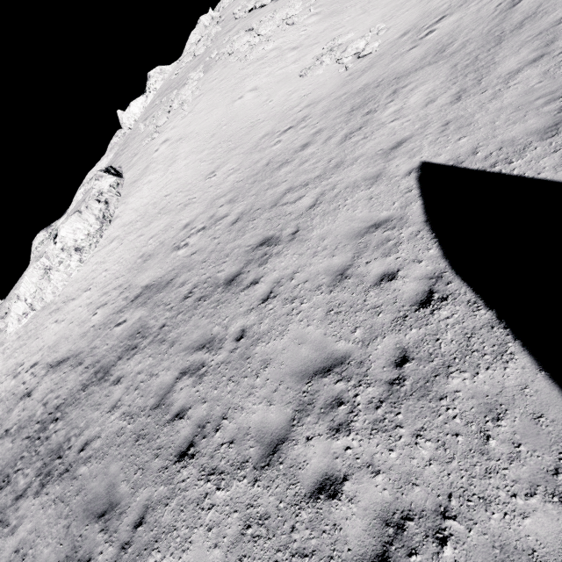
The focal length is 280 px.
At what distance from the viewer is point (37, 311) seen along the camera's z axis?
70.2ft

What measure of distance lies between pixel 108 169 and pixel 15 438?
72.4 ft

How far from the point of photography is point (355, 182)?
9.59 meters

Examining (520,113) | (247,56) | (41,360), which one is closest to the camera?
(520,113)

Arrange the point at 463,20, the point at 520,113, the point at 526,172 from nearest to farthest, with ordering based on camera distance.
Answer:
the point at 526,172 < the point at 520,113 < the point at 463,20

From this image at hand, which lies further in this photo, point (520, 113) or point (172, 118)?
point (172, 118)

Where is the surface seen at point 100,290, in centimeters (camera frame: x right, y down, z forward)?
(-1084, 55, 1688)

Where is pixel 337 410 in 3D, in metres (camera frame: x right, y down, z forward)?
(0.98, 2.24, 4.86)

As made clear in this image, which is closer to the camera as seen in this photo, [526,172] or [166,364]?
[526,172]

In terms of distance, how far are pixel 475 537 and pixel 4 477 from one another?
1415 centimetres

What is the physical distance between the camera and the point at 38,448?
9719 millimetres

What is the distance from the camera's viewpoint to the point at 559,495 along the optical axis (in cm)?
299

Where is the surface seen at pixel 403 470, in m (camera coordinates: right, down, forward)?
(1.67, 2.58, 3.84)

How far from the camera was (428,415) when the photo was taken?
4113 mm

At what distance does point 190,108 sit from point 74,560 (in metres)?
29.1

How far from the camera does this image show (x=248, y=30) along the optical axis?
2781 centimetres

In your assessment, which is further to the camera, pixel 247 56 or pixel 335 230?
pixel 247 56

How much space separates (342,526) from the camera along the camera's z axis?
148 inches

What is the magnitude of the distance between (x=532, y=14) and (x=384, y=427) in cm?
1494

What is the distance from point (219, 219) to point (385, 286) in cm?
962

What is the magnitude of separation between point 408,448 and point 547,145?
283 inches

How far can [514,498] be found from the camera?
10.3ft

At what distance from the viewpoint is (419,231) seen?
6.70 metres
